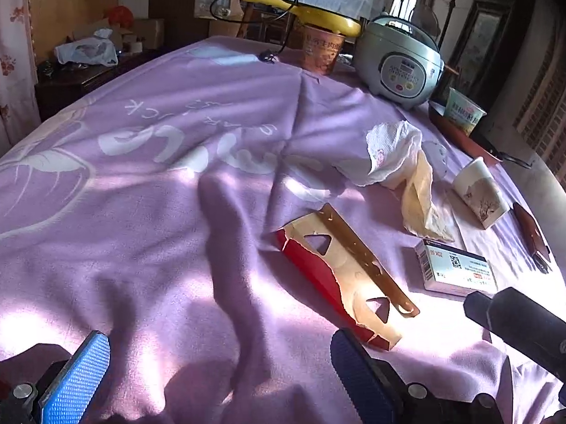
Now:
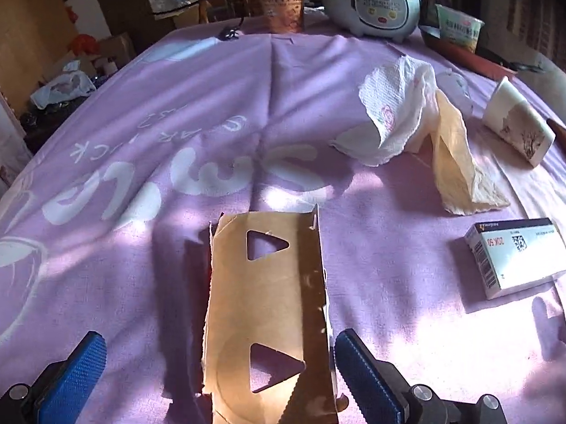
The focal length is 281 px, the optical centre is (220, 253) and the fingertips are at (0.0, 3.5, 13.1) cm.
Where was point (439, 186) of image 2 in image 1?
[404, 212]
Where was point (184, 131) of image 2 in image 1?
[226, 121]
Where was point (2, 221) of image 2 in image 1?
[48, 137]
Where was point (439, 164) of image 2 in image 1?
[407, 200]
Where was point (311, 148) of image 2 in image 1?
[319, 163]
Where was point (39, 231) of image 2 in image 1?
[90, 155]
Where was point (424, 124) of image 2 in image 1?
[403, 170]
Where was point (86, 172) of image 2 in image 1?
[137, 125]
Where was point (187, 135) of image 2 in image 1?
[230, 126]
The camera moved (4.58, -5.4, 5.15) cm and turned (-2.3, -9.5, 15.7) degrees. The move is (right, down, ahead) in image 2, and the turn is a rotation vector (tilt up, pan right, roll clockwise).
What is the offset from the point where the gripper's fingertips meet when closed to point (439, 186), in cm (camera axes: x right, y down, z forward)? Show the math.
Same point in image 1: (404, 212)
Lens distortion: too large to triangulate
Depth by eye: about 13.9 cm
Right of the camera: about 14.4 cm
Down from the camera: about -4.4 cm
From the fingertips = (right, down, depth) - fingertips = (14.4, -4.4, 13.9) - (0.0, 3.5, 13.1) = (14.4, -7.9, 0.8) cm
Between the fingers? no
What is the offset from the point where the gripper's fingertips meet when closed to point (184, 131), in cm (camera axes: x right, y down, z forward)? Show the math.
Same point in image 1: (226, 121)
Lens distortion: small
Without the rotation = (226, 121) rotated by (2.3, 9.5, -15.7) degrees = (234, 103)
Disparity in x = 234 - 184 = 50 px
Pixels from centre = 234 - 220 = 14 px
Depth = (focal length * move right - pixels from centre * move ahead) / disparity = (281 * 4.58 - 14 * 5.15) / 50 = (1286.98 - 72.1) / 50 = 1214.88 / 50 = 24.3 cm
Right of the camera: about -3.4 cm
Down from the camera: about -11.4 cm
From the fingertips = (right, down, depth) - fingertips = (-3.4, -11.4, 24.3) - (0.0, 3.5, 13.1) = (-3.4, -14.9, 11.2) cm
Between the fingers? no
